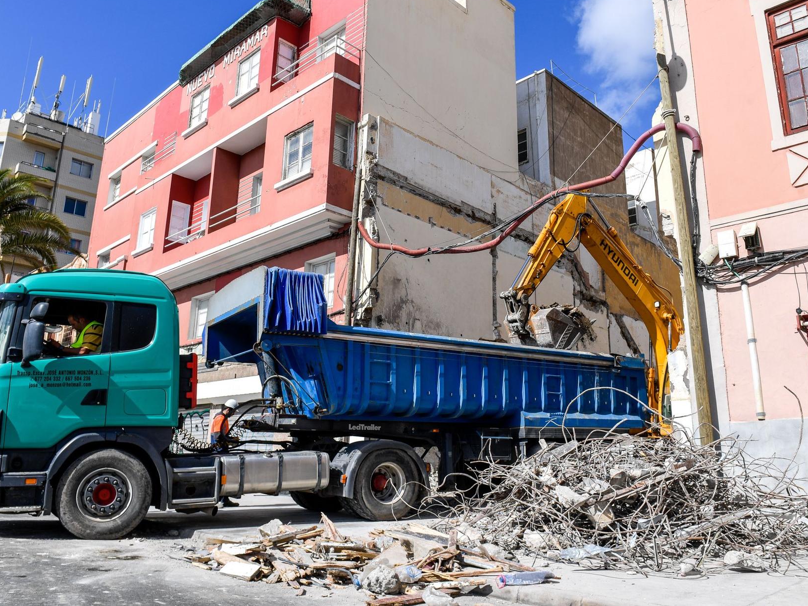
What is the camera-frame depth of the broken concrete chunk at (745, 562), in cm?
594.1
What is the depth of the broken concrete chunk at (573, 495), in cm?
659.0
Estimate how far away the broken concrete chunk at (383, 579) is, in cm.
509.0
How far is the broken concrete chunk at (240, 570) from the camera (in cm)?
577.3
